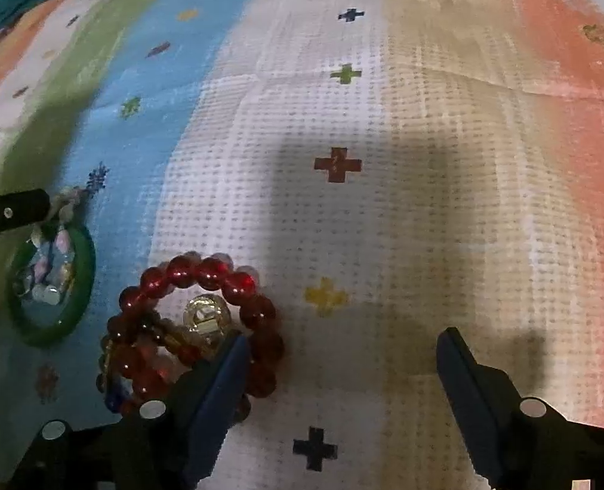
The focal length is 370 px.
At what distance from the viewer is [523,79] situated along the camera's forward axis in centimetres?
16.1

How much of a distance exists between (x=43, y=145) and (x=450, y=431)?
30.6 centimetres

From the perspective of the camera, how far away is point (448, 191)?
14.3 cm

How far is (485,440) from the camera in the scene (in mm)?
64

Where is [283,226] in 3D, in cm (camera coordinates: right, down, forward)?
(-0.8, -0.8, 15.0)

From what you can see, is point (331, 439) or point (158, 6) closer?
point (331, 439)

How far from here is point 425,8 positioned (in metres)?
0.200

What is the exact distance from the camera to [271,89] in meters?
0.184

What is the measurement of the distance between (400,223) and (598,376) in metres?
0.105

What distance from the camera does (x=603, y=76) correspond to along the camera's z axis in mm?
156

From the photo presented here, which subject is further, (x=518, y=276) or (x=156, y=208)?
(x=156, y=208)

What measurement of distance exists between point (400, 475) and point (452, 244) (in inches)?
3.50

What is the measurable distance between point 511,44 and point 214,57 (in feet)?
0.614

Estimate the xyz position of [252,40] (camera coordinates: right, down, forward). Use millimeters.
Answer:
(-36, -131, 209)

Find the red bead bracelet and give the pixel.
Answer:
(207,274)

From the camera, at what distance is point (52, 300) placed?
16.3 cm

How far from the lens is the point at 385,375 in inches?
4.73

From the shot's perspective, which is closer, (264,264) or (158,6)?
(264,264)
